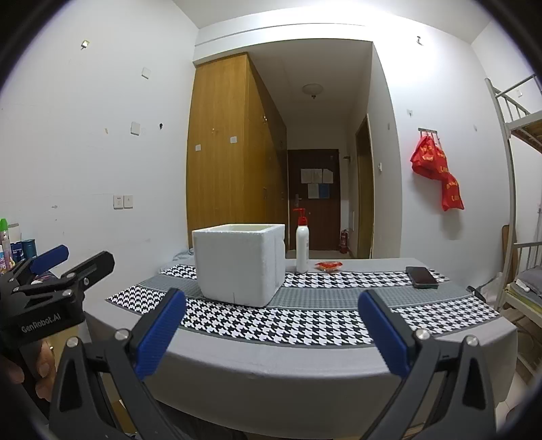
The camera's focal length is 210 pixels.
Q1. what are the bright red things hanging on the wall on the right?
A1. they look like red plastic bags hanging from a hook.

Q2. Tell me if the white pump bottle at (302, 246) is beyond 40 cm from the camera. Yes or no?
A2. yes

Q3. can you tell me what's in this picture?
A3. a wide-angle view of a room with a table that has a white bin, a pump bottle and a few small things on it, with a tall wooden cabinet, a dark door and a metal bunk bed behind, and a gripper with blue-tipped fingers in front.

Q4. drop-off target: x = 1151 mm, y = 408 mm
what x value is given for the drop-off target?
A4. the drop-off target's x is 1151 mm.

